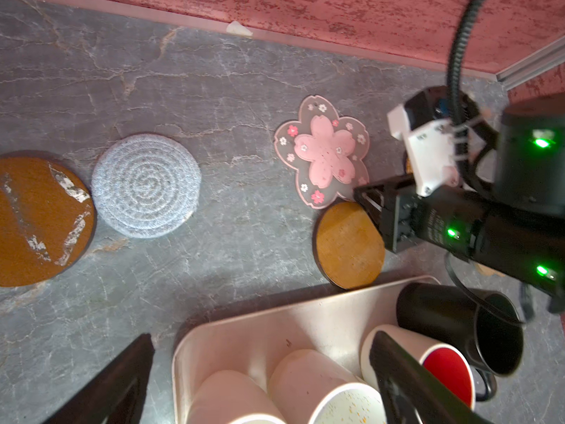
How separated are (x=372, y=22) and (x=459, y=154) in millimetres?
272

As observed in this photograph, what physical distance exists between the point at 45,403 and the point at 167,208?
18.9 cm

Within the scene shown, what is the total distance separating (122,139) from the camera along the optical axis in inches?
9.42

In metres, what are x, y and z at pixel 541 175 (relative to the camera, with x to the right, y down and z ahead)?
(0.160, -0.022, 0.163)

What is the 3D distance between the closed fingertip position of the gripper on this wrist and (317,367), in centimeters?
16.8

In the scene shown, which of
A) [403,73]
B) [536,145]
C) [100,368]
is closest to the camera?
[536,145]

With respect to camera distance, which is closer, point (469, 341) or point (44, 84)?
point (44, 84)

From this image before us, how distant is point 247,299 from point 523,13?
602 mm

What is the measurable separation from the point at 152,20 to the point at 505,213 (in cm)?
40.5

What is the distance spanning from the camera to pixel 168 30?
0.280m

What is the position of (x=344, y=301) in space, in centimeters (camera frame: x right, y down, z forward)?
(7.9, 11.0, 32.1)

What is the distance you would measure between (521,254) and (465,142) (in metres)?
0.095

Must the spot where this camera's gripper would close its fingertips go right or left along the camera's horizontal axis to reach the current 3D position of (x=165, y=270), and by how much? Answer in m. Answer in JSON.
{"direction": "left", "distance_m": 0.117}

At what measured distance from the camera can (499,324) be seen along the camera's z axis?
1.012 feet

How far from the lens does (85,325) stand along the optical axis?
20.9cm

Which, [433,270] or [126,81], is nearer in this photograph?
[126,81]

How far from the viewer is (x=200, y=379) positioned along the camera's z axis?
0.782ft

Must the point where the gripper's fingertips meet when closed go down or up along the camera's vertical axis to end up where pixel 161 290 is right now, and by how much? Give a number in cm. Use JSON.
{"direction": "down", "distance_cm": 2.7}

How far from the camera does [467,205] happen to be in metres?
0.222

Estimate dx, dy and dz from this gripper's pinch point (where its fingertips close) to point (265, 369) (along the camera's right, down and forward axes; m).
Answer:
(-0.012, 0.115, 0.173)

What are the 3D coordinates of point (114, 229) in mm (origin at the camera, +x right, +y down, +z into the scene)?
(-169, 16, 226)

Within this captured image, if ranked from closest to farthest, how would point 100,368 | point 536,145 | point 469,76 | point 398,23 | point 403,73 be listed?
point 536,145 < point 100,368 < point 398,23 < point 403,73 < point 469,76

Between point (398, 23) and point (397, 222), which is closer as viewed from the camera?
point (397, 222)

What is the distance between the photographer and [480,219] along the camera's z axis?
21.1 cm

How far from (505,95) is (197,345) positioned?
2.409 feet

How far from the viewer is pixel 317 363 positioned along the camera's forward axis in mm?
239

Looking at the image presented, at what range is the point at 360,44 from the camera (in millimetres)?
425
